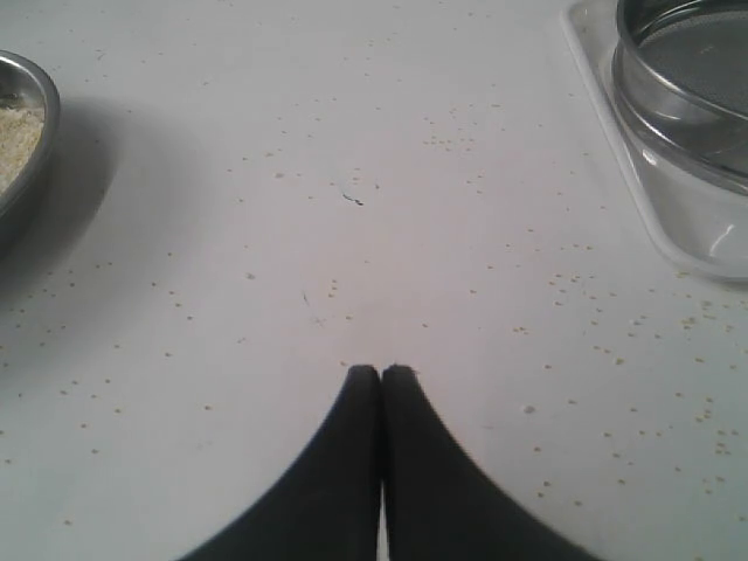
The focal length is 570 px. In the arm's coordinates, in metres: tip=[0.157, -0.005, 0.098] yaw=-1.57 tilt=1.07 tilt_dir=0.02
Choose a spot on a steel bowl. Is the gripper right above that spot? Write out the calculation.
Steel bowl: at (27, 87)
Where the gripper would land: (384, 554)
Error right in the image ~ -0.222 m
Error up in the image ~ 0.262 m
Image right, in the arm's axes = (cos(yaw), sin(yaw)) = (cos(-1.57), sin(-1.57)) = (0.001, -1.000)
Image up, in the arm's axes = (-sin(yaw), cos(yaw)) = (1.000, 0.001)
Move = error right * image right + error up * image up = -0.222 * (0.001, -1.000) + 0.262 * (1.000, 0.001) = (0.262, 0.222) m
Target = tip + move = (0.157, -0.005) + (0.262, 0.222) = (0.419, 0.217) m
Distance to move = sqrt(0.262**2 + 0.222**2) = 0.343 m
Lined up (within 0.02 m)? 0.343 >= 0.02, so no
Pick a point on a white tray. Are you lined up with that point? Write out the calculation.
White tray: at (694, 219)
Where the gripper would land: (384, 554)
Error right in the image ~ 0.160 m
Error up in the image ~ 0.156 m
Image right, in the arm's axes = (cos(yaw), sin(yaw)) = (cos(-1.57), sin(-1.57)) = (0.001, -1.000)
Image up, in the arm's axes = (-sin(yaw), cos(yaw)) = (1.000, 0.001)
Move = error right * image right + error up * image up = 0.160 * (0.001, -1.000) + 0.156 * (1.000, 0.001) = (0.156, -0.160) m
Target = tip + move = (0.157, -0.005) + (0.156, -0.160) = (0.313, -0.165) m
Distance to move = sqrt(0.156**2 + (-0.160)**2) = 0.223 m
Lined up (within 0.02 m)? 0.223 >= 0.02, so no
